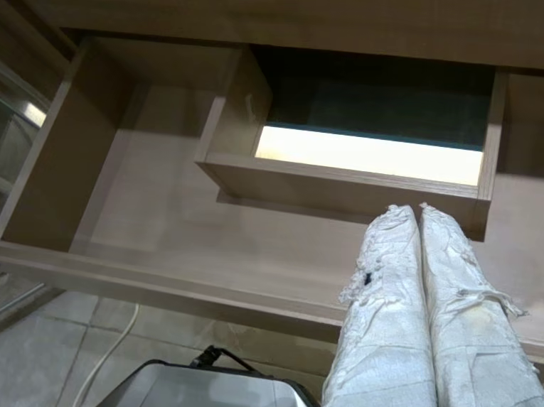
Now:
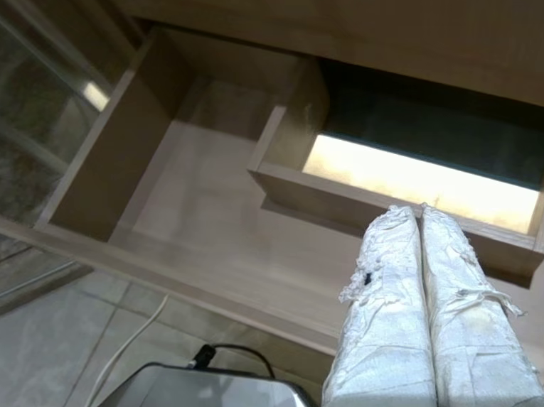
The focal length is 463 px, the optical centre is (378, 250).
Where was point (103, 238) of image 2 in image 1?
[62, 249]
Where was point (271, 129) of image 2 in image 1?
[213, 119]
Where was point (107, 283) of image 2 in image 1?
[74, 304]
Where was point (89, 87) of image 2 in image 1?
[29, 107]
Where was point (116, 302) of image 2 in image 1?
[86, 322]
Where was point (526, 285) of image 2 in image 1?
[480, 239]
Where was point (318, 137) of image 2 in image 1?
[265, 127]
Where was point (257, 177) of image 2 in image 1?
[209, 171]
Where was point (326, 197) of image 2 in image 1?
[276, 178]
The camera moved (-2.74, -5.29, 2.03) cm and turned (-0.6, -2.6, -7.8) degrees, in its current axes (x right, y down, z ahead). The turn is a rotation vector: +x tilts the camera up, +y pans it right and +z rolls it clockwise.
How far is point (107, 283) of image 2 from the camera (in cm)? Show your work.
Match in image 1: (74, 304)
Lens distortion: small
Corrected for the turn = (74, 304) rotated by (0.6, 2.6, 7.8) degrees = (99, 259)
Parallax in y = 259 - 283 = -24 px
Pixels from centre = 259 - 250 = 9 px
Depth = (focal length * move down - pixels from centre * move ahead) / parallax = (463 * (-5.29) - 9 * 2.03) / (-24) = (-2449.27 - 18.27) / (-24) = -2467.54 / (-24) = 102.8 cm
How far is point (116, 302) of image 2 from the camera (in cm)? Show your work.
Match in image 1: (86, 322)
Lens distortion: small
Corrected for the turn = (86, 322) rotated by (0.6, 2.6, 7.8) degrees = (108, 277)
Parallax in y = 277 - 302 = -25 px
Pixels from centre = 277 - 250 = 27 px
Depth = (focal length * move down - pixels from centre * move ahead) / parallax = (463 * (-5.29) - 27 * 2.03) / (-25) = (-2449.27 - 54.81) / (-25) = -2504.08 / (-25) = 100.2 cm
